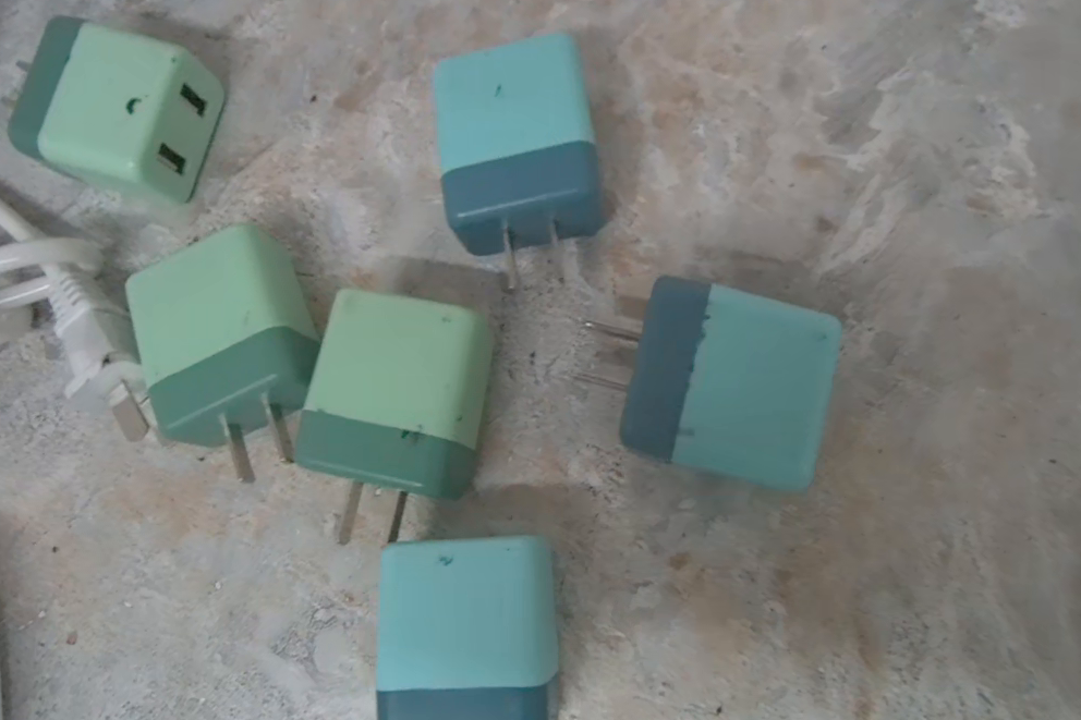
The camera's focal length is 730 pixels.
The direction from the blue square socket block at pixel (509, 96) to the plug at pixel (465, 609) in the image: down or up?
A: down
B: up
Answer: A
In the robot's view, is the blue square socket block at pixel (509, 96) wider than 80 mm?
A: Yes
B: No
Answer: B
